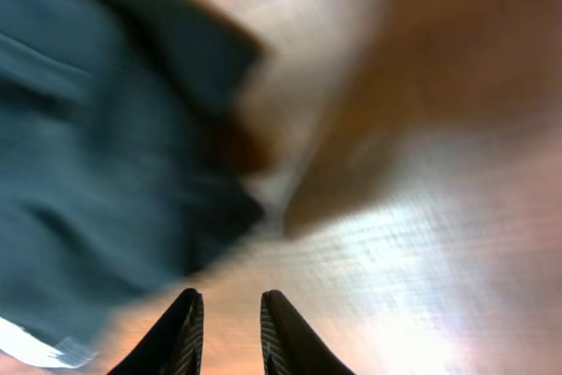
wrist-cam TCP alignment to the dark cloth at pixel (67, 200) (metres):
left by 0.06, then up by 0.01
